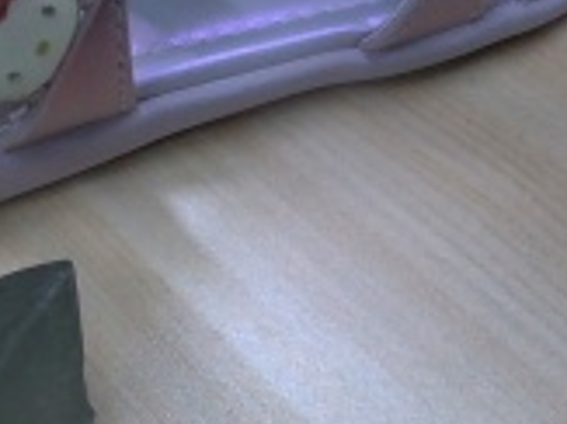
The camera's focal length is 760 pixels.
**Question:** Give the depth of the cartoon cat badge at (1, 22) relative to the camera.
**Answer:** about 8.0cm

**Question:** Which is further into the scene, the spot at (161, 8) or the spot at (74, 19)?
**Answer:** the spot at (161, 8)

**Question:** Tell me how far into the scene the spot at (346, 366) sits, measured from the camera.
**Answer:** about 10.4cm

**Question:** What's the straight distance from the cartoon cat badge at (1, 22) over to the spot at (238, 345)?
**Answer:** about 5.2cm

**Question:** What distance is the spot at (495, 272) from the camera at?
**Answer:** about 11.1cm

